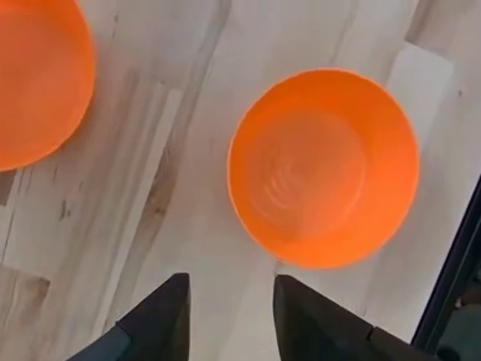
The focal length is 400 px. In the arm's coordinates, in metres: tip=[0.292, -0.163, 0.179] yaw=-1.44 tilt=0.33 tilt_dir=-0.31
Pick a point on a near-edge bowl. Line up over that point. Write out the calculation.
Near-edge bowl: pixel (323, 167)
Spot straight below the gripper: (181, 240)
Error right in the image ≈ 0.102 m
Error up in the image ≈ 0.053 m
Image right, in the arm's axes = (cos(yaw), sin(yaw)) = (cos(-1.44), sin(-1.44)) = (0.130, -0.991)
Image up, in the arm's axes = (-sin(yaw), cos(yaw)) = (0.991, 0.130)
Move = error right × image right + error up × image up = 0.102 × (0.130, -0.991) + 0.053 × (0.991, 0.130) = (0.066, -0.094) m
New position = tip + move = (0.292, -0.163) + (0.066, -0.094) = (0.358, -0.257) m
Distance to move = √(0.066² + (-0.094)²) = 0.115 m
Lined up before moving (within 0.02 m)? 0.115 ≥ 0.02, so no
